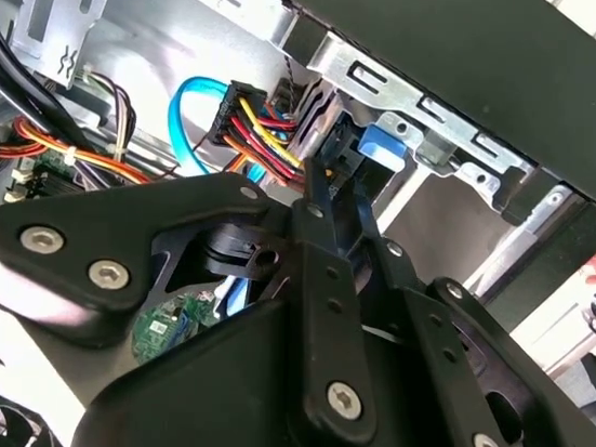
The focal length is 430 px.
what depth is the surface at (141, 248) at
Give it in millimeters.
79
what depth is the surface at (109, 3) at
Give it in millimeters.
267
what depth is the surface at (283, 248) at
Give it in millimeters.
111
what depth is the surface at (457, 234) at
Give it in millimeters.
214
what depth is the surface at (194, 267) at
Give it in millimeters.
111
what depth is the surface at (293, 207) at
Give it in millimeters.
119
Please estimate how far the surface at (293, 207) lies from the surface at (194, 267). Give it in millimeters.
31
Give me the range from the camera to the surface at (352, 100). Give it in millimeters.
153
